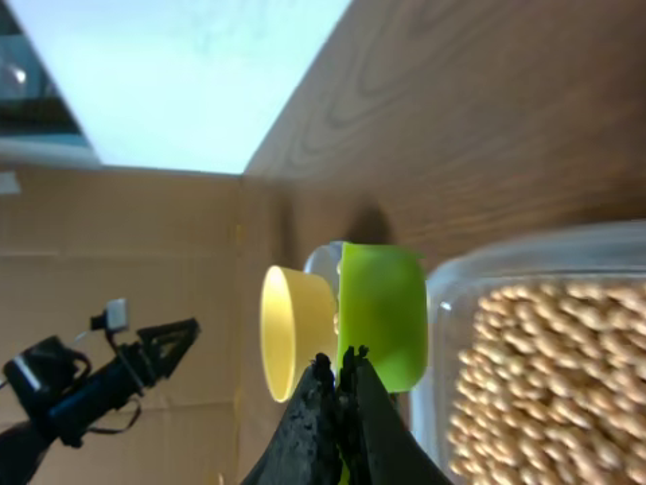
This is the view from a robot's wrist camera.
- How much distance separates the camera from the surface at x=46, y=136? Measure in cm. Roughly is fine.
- Around 102 centimetres
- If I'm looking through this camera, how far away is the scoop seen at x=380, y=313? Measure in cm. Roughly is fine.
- Around 11 centimetres
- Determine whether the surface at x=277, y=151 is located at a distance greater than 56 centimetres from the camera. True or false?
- True
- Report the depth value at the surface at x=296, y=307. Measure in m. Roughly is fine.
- Around 0.35 metres
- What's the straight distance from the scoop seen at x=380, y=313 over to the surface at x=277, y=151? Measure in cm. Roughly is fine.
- Around 69 centimetres
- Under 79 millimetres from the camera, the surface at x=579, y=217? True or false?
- False
